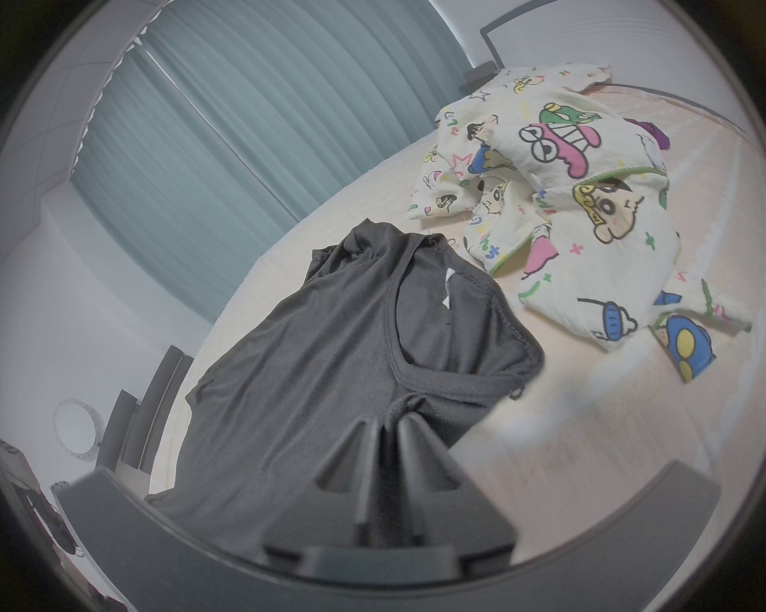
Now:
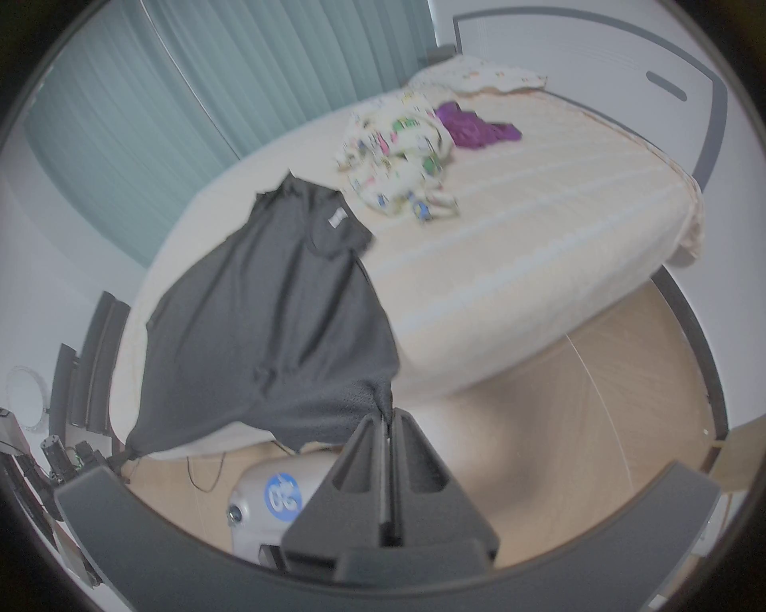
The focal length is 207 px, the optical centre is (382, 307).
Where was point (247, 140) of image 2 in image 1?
[305, 203]
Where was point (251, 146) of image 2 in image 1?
[309, 208]
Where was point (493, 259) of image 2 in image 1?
out of view
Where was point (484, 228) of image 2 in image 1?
out of view
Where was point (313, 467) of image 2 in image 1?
out of view
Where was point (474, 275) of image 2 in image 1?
out of view
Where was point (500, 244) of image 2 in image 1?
out of view
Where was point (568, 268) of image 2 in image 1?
out of view
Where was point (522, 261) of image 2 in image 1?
out of view
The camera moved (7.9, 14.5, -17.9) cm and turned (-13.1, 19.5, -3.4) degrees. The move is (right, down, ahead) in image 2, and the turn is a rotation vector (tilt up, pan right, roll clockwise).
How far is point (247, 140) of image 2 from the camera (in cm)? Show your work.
Match in image 1: (305, 203)
Lens distortion: too large to triangulate
Depth ≈ 106.9 cm
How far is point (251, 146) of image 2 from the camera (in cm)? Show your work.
Match in image 1: (309, 208)
Lens distortion: too large to triangulate
Depth ≈ 111.2 cm
